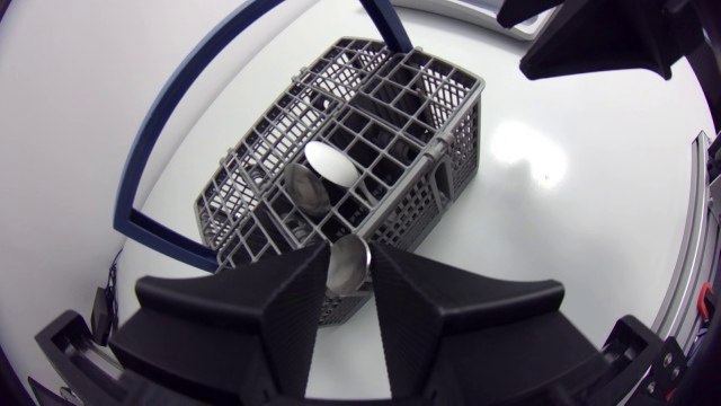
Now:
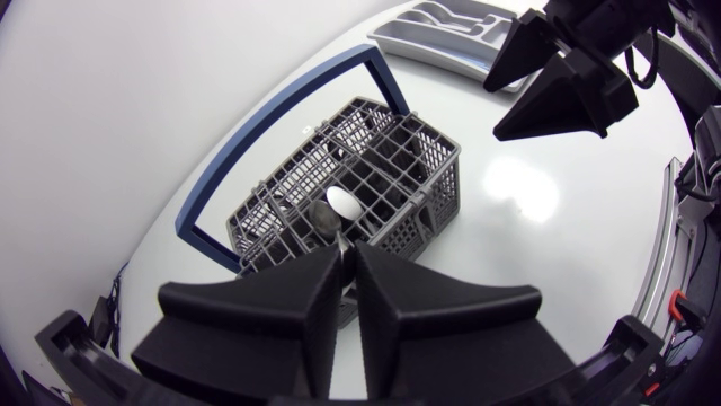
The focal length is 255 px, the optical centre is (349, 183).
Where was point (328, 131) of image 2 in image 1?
[309, 79]
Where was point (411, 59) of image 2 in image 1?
[407, 7]
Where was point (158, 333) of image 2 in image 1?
on the gripper
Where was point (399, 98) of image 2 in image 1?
[398, 29]
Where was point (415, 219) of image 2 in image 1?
[430, 180]
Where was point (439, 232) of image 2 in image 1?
[456, 198]
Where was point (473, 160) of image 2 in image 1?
[489, 112]
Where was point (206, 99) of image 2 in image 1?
hidden
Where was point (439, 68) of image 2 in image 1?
[440, 15]
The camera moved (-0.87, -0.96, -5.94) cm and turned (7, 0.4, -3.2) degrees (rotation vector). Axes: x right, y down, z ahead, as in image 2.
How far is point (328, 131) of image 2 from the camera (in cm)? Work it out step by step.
Same point in image 1: (309, 79)
Lens distortion: too large to triangulate
Estimated depth: about 28.6 cm
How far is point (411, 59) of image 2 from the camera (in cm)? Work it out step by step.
Same point in image 1: (407, 7)
Lens distortion: too large to triangulate
Estimated depth: about 49.1 cm
